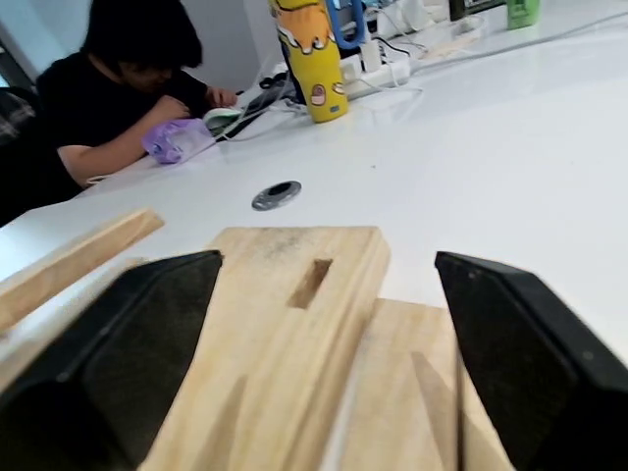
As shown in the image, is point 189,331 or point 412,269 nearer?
point 189,331

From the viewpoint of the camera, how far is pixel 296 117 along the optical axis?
62.1 centimetres

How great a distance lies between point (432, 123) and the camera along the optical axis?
13.77 inches

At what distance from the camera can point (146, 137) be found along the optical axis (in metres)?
0.666

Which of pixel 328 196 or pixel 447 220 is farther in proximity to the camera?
pixel 328 196

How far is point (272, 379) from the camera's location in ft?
0.400

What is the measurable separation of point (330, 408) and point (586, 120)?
304mm

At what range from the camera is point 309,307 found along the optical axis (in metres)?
0.145

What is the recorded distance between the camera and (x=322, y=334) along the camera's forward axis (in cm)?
13.1

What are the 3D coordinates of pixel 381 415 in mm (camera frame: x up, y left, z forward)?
(-57, -22, 103)

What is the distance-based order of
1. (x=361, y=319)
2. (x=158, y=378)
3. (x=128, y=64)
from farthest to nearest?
(x=128, y=64)
(x=361, y=319)
(x=158, y=378)

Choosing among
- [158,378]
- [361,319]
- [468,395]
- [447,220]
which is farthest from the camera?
[447,220]

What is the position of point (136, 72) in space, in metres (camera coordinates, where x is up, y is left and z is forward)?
(0.486, 0.496, 0.815)

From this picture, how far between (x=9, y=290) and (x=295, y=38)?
0.462m

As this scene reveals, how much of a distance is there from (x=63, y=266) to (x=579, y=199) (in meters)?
0.331

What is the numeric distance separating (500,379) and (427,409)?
0.146 feet

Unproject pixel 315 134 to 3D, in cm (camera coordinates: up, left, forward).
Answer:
(18.1, 0.4, 47.1)

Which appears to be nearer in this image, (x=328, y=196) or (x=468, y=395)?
(x=468, y=395)

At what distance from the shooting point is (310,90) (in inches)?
19.61

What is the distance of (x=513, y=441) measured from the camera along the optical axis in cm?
6.0

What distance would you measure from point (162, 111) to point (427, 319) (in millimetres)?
910

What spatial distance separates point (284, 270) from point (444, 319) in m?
0.091

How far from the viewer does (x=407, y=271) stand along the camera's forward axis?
175 millimetres
